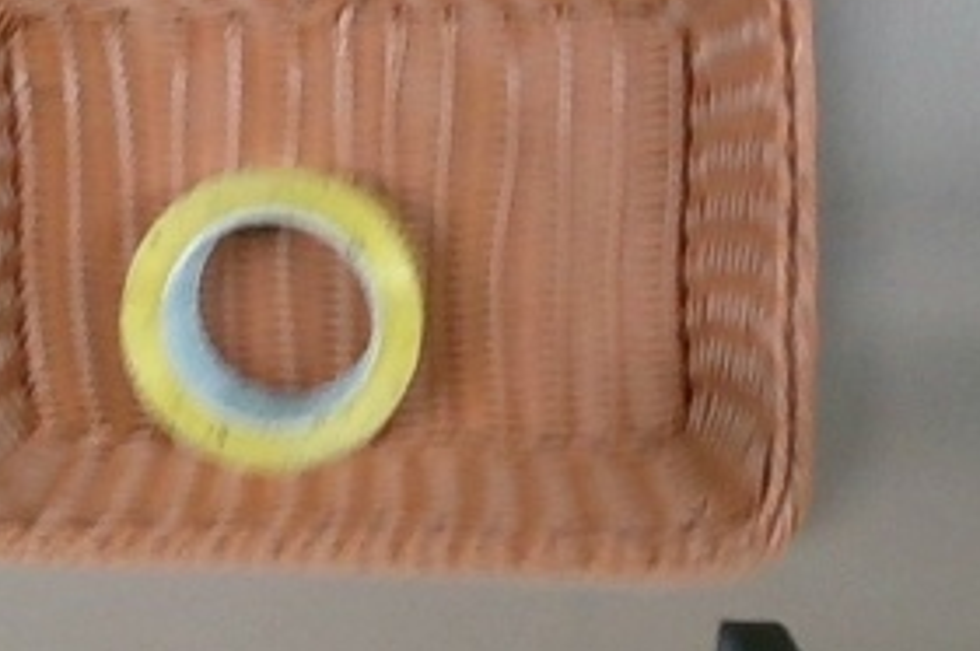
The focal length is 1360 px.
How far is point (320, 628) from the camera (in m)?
0.567
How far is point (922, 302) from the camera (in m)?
0.539
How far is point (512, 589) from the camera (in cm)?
56.0
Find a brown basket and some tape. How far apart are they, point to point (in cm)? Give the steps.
Brown basket: pixel (568, 82), depth ≈ 53.7 cm
Tape: pixel (257, 428), depth ≈ 50.3 cm
Difference across the image ≈ 17.7 cm
Depth difference = 53.7 - 50.3 = 3.4 cm
Straight-line distance = √(difference across the image² + depth difference²) = √(17.7² + 3.4²) = 18.0 cm
